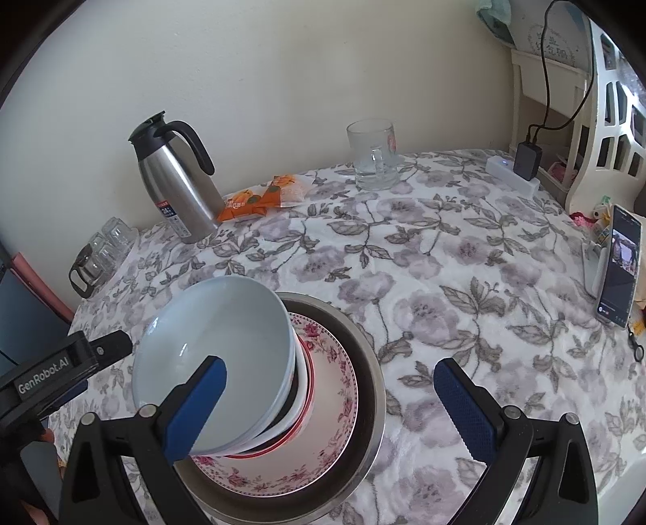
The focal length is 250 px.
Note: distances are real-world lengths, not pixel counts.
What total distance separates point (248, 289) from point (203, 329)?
0.159ft

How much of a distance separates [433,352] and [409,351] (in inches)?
1.03

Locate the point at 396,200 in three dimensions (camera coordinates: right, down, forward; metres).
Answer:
(0.117, -0.101, 0.383)

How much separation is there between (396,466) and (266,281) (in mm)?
283

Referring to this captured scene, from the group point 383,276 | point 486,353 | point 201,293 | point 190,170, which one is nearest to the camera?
point 201,293

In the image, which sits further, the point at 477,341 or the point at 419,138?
the point at 419,138

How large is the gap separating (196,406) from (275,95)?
0.545 meters

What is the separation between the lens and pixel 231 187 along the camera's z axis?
1.893ft

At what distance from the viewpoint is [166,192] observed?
0.388 meters

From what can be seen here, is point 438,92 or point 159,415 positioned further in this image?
point 438,92

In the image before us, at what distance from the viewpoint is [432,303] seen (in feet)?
0.858

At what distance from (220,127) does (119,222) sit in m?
0.393

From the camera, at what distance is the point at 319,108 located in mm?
461

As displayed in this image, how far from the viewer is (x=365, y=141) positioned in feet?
1.194

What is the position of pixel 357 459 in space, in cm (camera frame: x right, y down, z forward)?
(2.4, 13.7, 13.4)

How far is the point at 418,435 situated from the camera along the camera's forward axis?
175 mm

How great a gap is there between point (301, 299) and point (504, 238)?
298 millimetres

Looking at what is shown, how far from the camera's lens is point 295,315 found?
23.8 cm

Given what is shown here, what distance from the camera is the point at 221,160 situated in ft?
1.724

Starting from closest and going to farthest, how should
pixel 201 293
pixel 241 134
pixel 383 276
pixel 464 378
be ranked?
pixel 464 378 < pixel 201 293 < pixel 383 276 < pixel 241 134

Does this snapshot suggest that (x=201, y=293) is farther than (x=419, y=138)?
No

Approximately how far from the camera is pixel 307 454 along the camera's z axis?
0.159 m

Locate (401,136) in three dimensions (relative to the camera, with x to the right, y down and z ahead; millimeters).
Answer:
(177, -293, 504)
